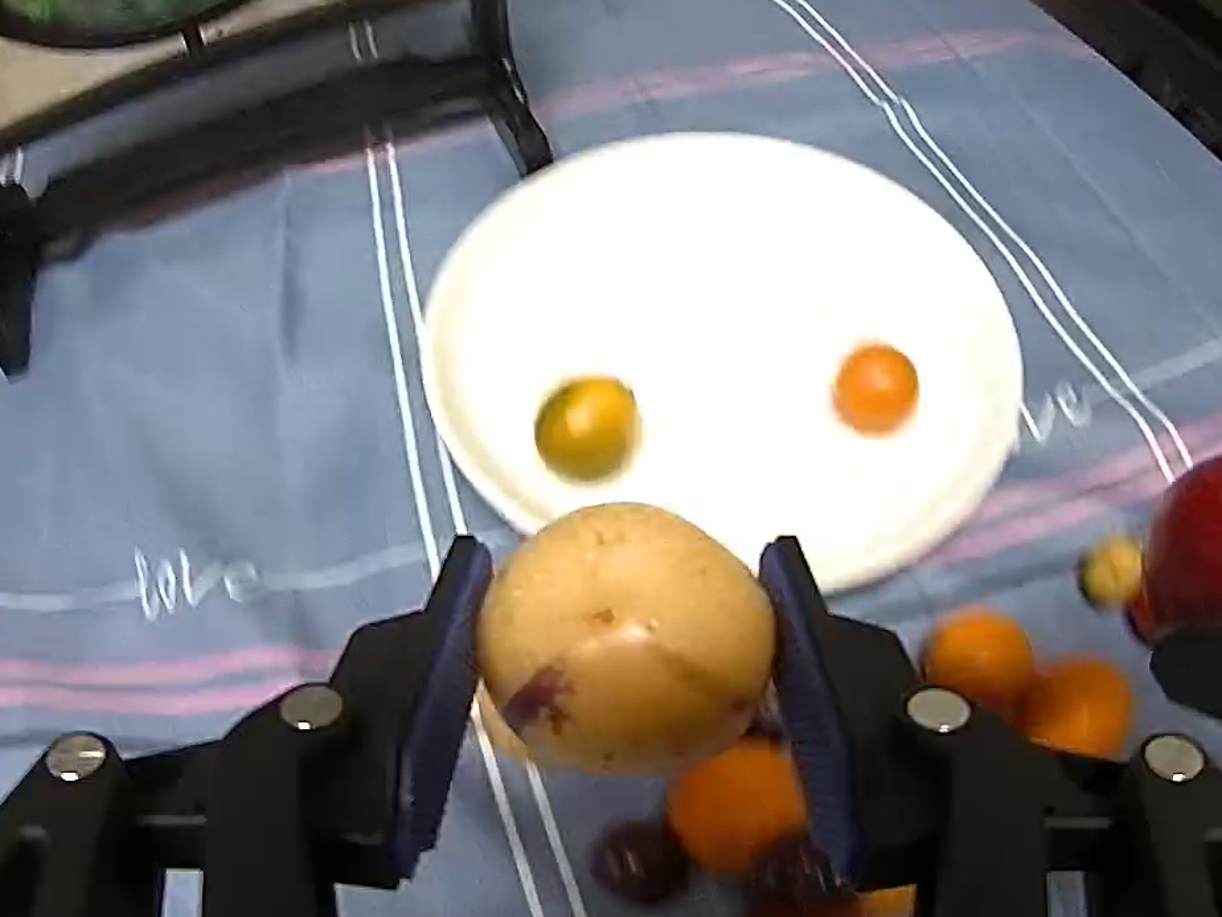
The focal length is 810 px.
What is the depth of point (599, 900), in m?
0.220
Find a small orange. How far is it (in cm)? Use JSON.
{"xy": [874, 383], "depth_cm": 31.4}
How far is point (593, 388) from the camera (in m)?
0.306
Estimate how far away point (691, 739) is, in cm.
9.8
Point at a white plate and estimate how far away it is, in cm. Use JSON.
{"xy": [713, 275], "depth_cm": 39.1}
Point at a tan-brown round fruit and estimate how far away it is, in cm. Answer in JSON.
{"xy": [624, 639], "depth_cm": 9.4}
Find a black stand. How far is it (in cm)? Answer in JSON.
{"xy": [15, 226], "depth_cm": 40.1}
